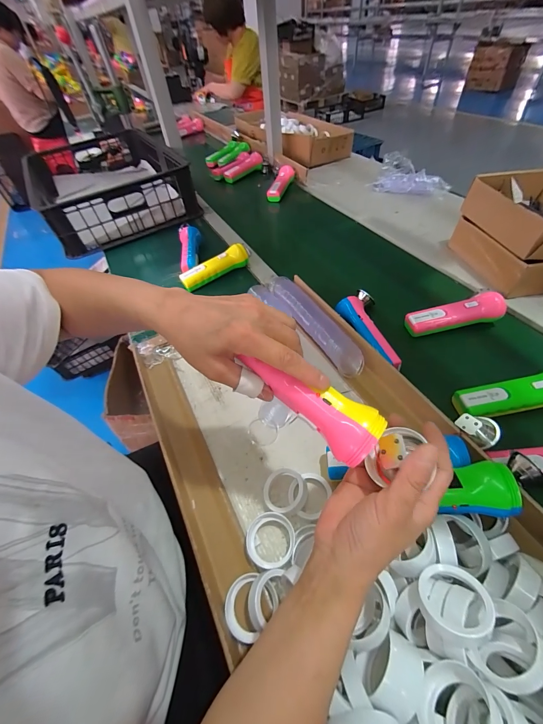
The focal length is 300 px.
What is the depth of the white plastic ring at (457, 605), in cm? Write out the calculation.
Edges: (456, 566), (456, 648)
True span ≈ 6.7 cm
Apparent span = 648 - 566 = 82 px
Depth = focal length * true span / apparent span = 300 * 6.7 / 82 = 24.5 cm
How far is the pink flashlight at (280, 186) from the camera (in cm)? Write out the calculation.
Edges: (290, 165), (270, 202)
True span ≈ 13.6 cm
Apparent span = sqrt((290 - 270)^2 + (202 - 165)^2) = 42 px
Depth = focal length * true span / apparent span = 300 * 13.6 / 42 = 97.1 cm
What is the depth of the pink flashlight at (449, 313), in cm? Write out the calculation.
Edges: (404, 323), (506, 303)
True span ≈ 18.6 cm
Apparent span = sqrt((506 - 404)^2 + (323 - 303)^2) = 104 px
Depth = focal length * true span / apparent span = 300 * 18.6 / 104 = 53.7 cm
